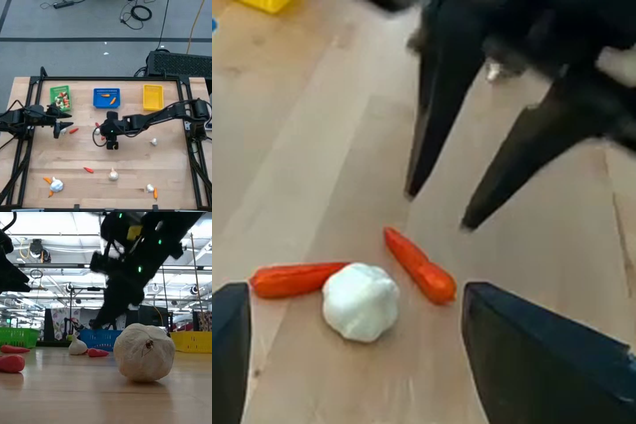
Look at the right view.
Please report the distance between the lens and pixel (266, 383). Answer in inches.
Approximately 9.5 inches.
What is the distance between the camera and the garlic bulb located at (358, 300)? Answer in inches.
That's 10.4 inches.
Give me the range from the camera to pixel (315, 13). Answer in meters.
It's 0.500 meters away.
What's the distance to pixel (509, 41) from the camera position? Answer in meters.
I'd estimate 0.273 meters.
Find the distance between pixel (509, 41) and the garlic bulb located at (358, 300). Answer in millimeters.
I'd say 136 millimeters.
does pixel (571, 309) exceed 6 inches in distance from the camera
yes
